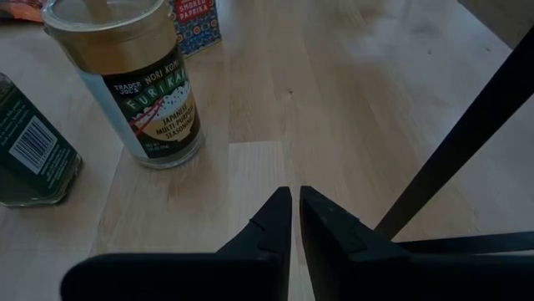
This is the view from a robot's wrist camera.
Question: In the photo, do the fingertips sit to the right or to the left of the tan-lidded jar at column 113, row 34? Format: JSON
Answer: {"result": "right"}

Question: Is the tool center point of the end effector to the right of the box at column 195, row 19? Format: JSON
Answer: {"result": true}

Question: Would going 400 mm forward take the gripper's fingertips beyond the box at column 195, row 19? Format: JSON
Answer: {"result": true}

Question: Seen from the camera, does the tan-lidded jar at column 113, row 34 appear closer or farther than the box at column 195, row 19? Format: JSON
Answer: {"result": "closer"}

